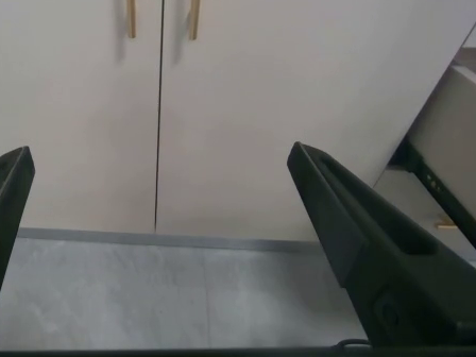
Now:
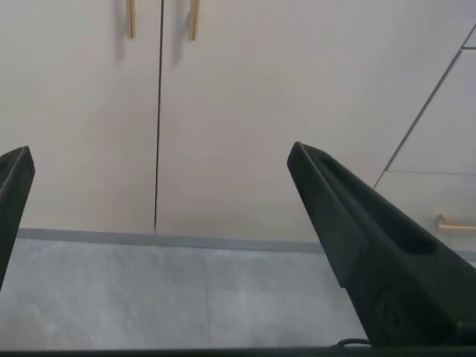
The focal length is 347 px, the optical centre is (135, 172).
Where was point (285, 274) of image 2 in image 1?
[285, 274]
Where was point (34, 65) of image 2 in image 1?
[35, 64]
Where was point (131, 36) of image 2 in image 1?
[131, 36]
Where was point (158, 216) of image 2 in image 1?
[159, 215]
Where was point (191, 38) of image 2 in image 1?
[192, 38]
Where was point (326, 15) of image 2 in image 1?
[326, 15]
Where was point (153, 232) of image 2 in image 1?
[154, 231]
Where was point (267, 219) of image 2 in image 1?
[267, 219]
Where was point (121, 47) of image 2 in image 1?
[122, 46]
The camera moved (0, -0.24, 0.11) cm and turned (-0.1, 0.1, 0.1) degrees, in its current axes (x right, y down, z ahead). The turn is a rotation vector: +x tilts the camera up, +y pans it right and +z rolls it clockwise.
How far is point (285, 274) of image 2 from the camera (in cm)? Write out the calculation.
Same point in image 1: (285, 274)
Lens distortion: small
With the camera's turn undone = (285, 274) rotated by (0.1, -0.1, -0.1) degrees = (284, 273)
Disparity in x = 284 - 285 = -1 px, too small to triangulate
Depth by eye ≈ 82.1 cm
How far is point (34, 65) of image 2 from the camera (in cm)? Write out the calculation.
Same point in image 1: (35, 64)
Lens distortion: small
With the camera's turn undone = (35, 64) rotated by (0.1, -0.1, -0.1) degrees = (34, 63)
Disparity in y = 63 - 65 = -2 px, too small to triangulate
Depth by eye ≈ 50.1 cm
